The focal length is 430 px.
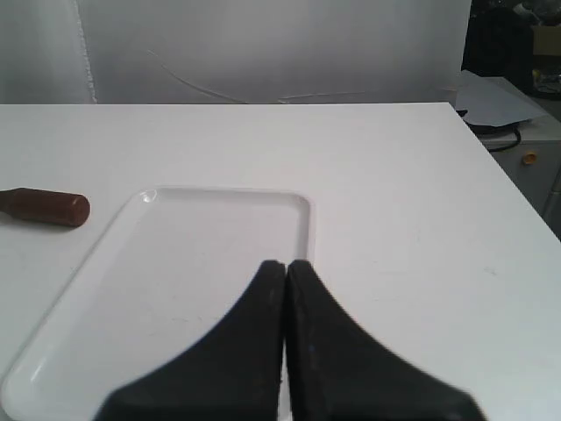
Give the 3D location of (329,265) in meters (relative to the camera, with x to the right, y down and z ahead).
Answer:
(0.044, 0.063, 0.384)

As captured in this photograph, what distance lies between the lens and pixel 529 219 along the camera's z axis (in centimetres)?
43.4

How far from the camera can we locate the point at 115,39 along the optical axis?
2.413 ft

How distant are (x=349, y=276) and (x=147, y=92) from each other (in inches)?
22.14

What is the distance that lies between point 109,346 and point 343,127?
0.425 metres

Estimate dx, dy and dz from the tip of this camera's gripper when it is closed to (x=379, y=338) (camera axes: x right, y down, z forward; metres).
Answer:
(0.071, 0.073, 0.199)

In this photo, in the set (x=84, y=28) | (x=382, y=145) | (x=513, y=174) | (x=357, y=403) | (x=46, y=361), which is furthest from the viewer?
(x=513, y=174)

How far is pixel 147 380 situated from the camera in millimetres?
60

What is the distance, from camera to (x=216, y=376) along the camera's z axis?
61mm

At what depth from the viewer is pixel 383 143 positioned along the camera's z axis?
22.70 inches

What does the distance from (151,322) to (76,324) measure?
0.056 metres

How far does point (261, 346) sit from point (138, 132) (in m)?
0.591

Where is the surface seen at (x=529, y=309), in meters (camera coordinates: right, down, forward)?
(0.195, 0.090, 0.340)

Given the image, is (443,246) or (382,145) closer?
(443,246)

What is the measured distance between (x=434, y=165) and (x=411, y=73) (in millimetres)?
287

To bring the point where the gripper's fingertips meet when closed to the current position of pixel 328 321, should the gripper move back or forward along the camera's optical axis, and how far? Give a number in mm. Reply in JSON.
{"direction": "back", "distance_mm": 37}

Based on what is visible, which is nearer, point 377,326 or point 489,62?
point 377,326

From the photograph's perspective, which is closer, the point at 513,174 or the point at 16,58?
the point at 16,58

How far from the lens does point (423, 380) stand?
62 mm

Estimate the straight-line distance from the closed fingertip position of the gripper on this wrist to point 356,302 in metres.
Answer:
0.242

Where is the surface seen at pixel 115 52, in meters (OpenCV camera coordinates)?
(-0.281, -0.243, 0.746)

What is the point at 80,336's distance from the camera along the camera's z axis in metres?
0.323

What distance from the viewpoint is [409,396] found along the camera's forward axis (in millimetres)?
55

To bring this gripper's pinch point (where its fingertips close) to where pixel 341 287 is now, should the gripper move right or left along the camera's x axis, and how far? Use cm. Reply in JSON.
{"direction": "right", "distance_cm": 5.0}

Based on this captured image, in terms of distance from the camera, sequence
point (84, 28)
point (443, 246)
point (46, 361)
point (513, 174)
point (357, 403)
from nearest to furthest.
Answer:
point (357, 403) → point (46, 361) → point (443, 246) → point (84, 28) → point (513, 174)

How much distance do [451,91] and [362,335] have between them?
77.1 centimetres

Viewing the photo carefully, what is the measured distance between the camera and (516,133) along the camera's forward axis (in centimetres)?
97.3
